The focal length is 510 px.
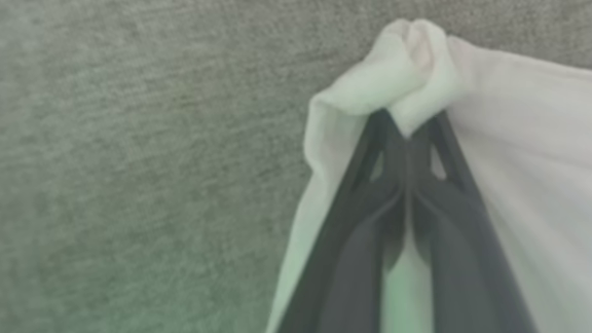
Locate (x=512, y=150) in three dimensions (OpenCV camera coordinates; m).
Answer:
(0.039, -0.002, 0.087)

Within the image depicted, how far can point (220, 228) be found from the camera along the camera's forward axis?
9.8 cm

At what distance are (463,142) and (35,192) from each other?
74mm

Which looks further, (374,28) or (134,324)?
(134,324)

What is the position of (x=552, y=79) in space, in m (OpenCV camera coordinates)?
(0.044, -0.015, 0.081)

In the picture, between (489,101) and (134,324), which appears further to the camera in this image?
(134,324)

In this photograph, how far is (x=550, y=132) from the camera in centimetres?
8.5

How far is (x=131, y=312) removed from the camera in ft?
0.34

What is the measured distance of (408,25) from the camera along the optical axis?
0.08 m

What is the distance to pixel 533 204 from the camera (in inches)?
3.57

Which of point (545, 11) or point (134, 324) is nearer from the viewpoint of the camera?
point (545, 11)

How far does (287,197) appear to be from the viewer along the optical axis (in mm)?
95

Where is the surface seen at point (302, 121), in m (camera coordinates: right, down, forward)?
(0.001, -0.008, 0.090)

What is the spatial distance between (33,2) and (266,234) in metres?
0.05

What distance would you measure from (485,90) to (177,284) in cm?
6.5

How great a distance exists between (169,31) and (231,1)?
11mm

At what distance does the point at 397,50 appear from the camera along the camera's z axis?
0.272 ft

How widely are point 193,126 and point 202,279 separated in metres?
0.03

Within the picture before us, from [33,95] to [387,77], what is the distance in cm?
5.9

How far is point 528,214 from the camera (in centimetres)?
9.2

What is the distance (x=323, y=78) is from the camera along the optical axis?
0.09 m
